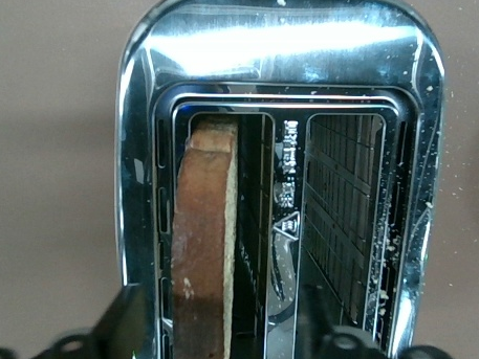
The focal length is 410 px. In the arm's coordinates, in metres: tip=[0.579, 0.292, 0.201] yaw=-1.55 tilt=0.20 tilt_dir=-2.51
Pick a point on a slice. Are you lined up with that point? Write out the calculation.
Slice: at (204, 212)
Spot straight below the gripper: (220, 302)
Gap right in the image: about -0.005 m
Gap up in the image: about 0.045 m
Image right, in the arm's axes = (cos(yaw), sin(yaw)) = (cos(-1.55), sin(-1.55)) = (0.021, -1.000)
Image up, in the arm's axes = (-sin(yaw), cos(yaw)) = (1.000, 0.021)
Move = gap right * image right + gap up * image up = -0.005 * (0.021, -1.000) + 0.045 * (1.000, 0.021) = (0.045, 0.006) m
Target = tip + move = (0.579, 0.292) + (0.045, 0.006) = (0.624, 0.298) m
Length of the move = sqrt(0.045^2 + 0.006^2) = 0.045 m
Lined up (within 0.02 m)? 0.045 >= 0.02, so no
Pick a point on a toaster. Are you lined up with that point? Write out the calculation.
Toaster: at (328, 71)
Spot straight below the gripper: (220, 302)
Gap right in the image: about 0.050 m
Gap up in the image: about 0.090 m
Image right, in the arm's axes = (cos(yaw), sin(yaw)) = (cos(-1.55), sin(-1.55)) = (0.021, -1.000)
Image up, in the arm's axes = (-sin(yaw), cos(yaw)) = (1.000, 0.021)
Move = gap right * image right + gap up * image up = 0.050 * (0.021, -1.000) + 0.090 * (1.000, 0.021) = (0.091, -0.048) m
Target = tip + move = (0.579, 0.292) + (0.091, -0.048) = (0.670, 0.244) m
Length of the move = sqrt(0.091^2 + (-0.048)^2) = 0.103 m
Lined up (within 0.02 m)? 0.103 >= 0.02, so no
